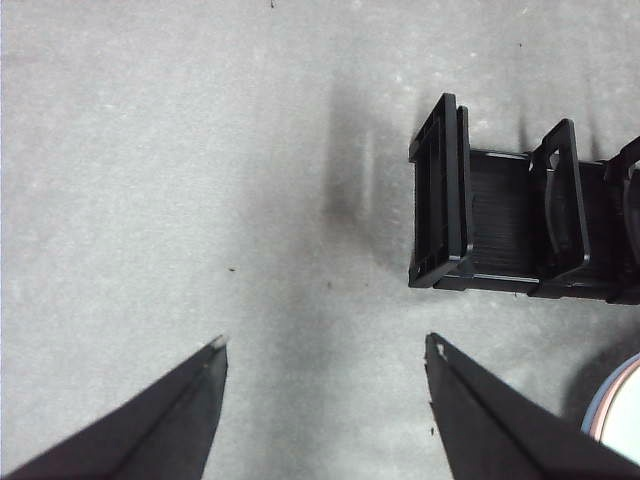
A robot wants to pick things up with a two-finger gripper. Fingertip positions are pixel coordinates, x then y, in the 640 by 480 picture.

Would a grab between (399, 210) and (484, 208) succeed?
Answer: Yes

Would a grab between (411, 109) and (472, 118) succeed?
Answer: No

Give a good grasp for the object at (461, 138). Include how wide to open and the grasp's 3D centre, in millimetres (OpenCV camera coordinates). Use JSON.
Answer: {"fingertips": [[409, 187], [474, 196]], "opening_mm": 47, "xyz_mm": [81, -34, 321]}

